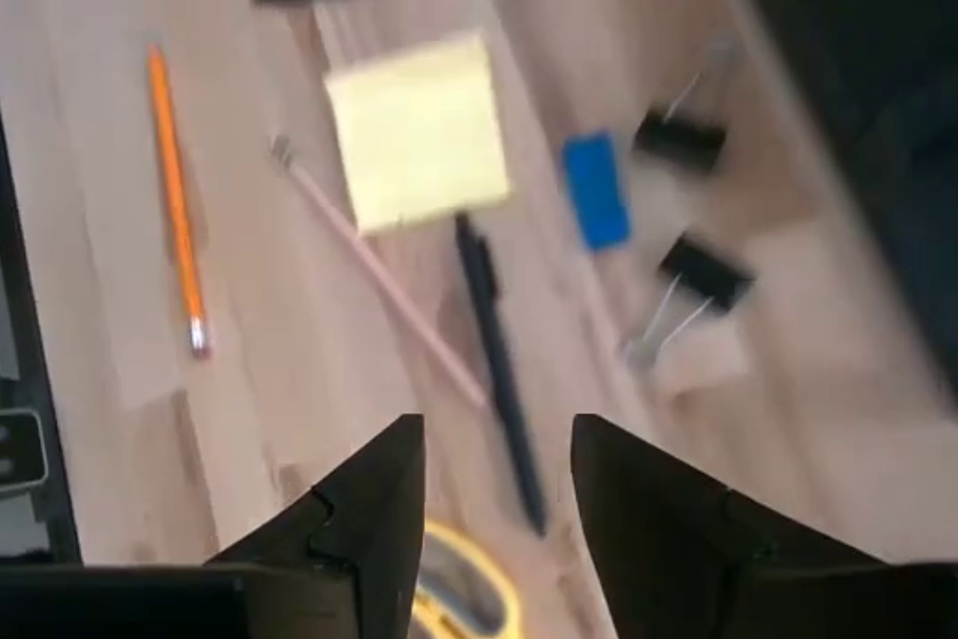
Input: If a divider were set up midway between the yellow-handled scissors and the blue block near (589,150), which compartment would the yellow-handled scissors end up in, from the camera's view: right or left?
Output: Left.
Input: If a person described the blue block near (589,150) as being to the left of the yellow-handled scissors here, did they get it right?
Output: No.
